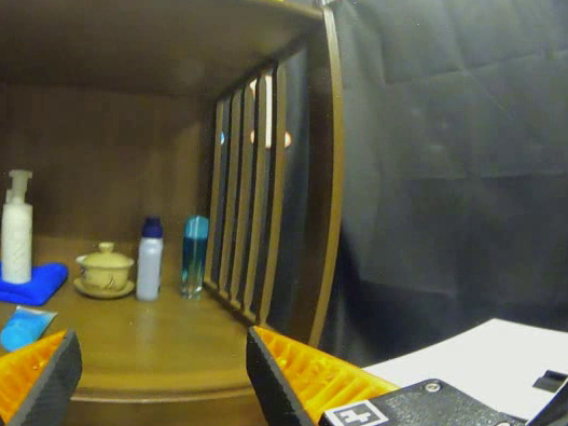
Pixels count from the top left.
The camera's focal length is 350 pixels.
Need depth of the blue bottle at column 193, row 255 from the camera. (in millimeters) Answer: ~523 millimetres.
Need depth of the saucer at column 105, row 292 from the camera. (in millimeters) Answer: ~428 millimetres.
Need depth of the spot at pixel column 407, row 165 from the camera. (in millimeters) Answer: ~1099 millimetres.
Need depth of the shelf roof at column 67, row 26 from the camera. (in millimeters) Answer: ~283 millimetres.
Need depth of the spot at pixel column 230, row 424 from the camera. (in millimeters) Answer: ~268 millimetres.
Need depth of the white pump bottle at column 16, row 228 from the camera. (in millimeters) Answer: ~375 millimetres.
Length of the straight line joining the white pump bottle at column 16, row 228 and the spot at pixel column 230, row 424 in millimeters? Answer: ~391 millimetres.
